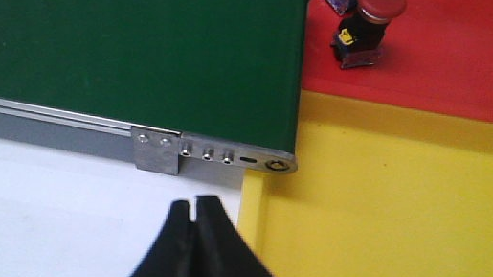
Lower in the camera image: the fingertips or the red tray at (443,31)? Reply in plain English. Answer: In the camera image, the fingertips appear lower than the red tray at (443,31).
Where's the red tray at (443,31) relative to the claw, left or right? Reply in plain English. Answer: From the hand's current position, the red tray at (443,31) is to the right.
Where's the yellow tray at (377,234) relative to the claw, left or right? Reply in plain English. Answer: From the hand's current position, the yellow tray at (377,234) is to the right.
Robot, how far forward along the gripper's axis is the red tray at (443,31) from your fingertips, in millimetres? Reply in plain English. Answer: Ignoring sideways offset, the red tray at (443,31) is ahead of the fingertips along the gripper's axis by 358 mm.
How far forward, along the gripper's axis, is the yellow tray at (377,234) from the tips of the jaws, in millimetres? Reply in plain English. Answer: Looking down the gripper's axis, the fingertips are behind the yellow tray at (377,234) by 203 mm.
